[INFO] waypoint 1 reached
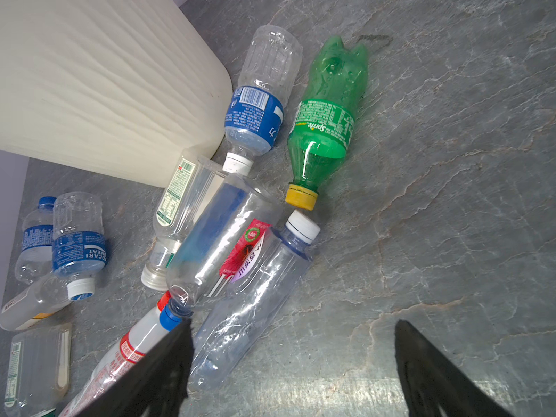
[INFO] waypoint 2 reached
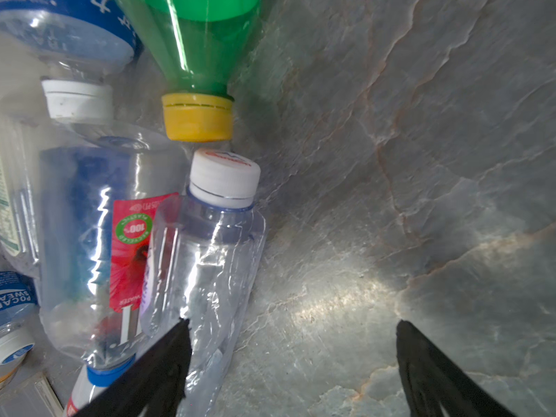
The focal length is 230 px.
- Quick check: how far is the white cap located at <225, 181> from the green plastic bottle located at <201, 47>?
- 5.1 cm
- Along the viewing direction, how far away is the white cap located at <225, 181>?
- 10.3 cm
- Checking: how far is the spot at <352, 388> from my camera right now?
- 14.2 cm
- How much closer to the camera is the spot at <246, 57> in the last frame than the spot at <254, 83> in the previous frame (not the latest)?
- 12.7 cm
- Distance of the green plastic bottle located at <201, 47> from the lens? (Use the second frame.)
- 9.5 cm
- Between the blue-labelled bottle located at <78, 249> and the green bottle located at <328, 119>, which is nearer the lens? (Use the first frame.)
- the green bottle
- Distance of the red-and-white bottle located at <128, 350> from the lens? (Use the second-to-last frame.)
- 29.2 cm
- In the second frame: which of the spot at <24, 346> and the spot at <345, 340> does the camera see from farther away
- the spot at <24, 346>
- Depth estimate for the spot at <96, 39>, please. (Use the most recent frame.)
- 12.9 cm
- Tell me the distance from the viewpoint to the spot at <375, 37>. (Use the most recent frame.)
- 10.0 cm
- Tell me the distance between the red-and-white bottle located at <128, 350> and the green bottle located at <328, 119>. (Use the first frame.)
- 33.0 cm
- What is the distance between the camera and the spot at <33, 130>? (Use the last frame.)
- 15.2 cm
